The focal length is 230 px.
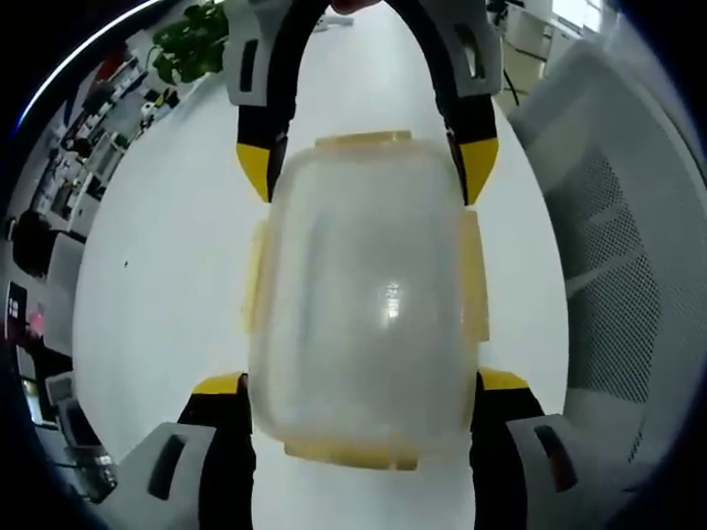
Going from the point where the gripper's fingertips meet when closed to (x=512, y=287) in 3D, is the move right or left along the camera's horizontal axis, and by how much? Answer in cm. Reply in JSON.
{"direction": "right", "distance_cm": 12.3}

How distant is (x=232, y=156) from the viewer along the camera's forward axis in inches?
10.21

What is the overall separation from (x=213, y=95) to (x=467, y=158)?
24.36 inches

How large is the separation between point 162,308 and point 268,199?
22.1cm

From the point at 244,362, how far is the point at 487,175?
0.223 meters

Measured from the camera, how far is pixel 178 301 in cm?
20.5

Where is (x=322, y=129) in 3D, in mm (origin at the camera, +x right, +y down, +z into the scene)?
(-44, -161, 241)

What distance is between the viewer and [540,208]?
0.559 feet

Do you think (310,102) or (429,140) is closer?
(429,140)

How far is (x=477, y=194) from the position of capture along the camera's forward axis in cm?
11.6

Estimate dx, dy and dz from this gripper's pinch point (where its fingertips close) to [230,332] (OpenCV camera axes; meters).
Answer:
(-0.114, 0.010, 0.059)

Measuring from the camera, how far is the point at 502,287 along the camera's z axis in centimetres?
15.9

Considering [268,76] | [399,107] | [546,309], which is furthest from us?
[399,107]

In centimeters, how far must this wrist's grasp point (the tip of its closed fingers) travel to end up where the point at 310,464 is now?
12.0

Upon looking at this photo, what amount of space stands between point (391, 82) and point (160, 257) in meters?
0.403

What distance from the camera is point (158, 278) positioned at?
222 millimetres

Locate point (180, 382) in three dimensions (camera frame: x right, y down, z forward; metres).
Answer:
(-0.195, 0.127, 0.176)

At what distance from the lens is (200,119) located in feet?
1.111

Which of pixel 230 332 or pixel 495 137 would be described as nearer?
pixel 495 137

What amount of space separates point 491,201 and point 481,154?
0.104m

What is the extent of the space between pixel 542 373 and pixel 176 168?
562 millimetres

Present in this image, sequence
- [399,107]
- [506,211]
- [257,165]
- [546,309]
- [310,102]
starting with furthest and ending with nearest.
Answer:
[310,102] → [399,107] → [506,211] → [546,309] → [257,165]

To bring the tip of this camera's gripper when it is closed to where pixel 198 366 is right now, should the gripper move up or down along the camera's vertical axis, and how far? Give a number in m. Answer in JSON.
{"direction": "down", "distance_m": 0.050}

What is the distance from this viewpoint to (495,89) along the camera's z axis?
67 millimetres

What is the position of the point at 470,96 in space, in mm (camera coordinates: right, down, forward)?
(48, -74, 74)

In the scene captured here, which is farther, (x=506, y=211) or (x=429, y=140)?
(x=429, y=140)

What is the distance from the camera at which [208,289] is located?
0.661 feet
